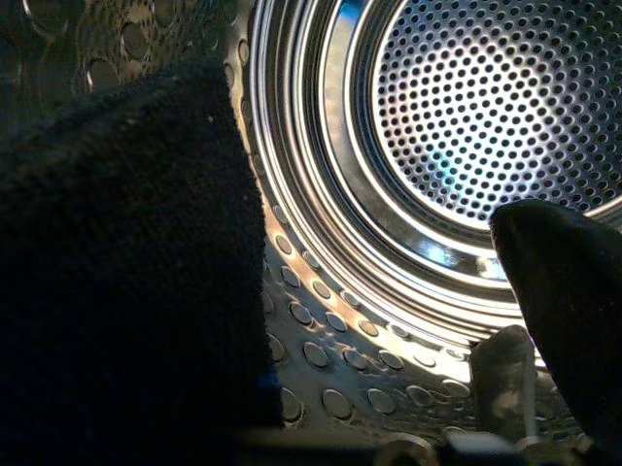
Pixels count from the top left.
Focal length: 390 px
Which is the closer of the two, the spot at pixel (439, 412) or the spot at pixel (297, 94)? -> Pretty sure it's the spot at pixel (439, 412).
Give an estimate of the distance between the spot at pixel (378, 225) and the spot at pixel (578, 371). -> The distance is about 38.9 cm.
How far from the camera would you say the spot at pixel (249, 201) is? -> Looks like 8.8 cm.
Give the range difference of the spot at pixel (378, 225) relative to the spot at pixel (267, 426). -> It's 38.1 cm deeper.
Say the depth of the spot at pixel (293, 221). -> About 44.3 cm from the camera.
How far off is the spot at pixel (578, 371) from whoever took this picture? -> The camera is 7.4 cm from the spot at pixel (578, 371).
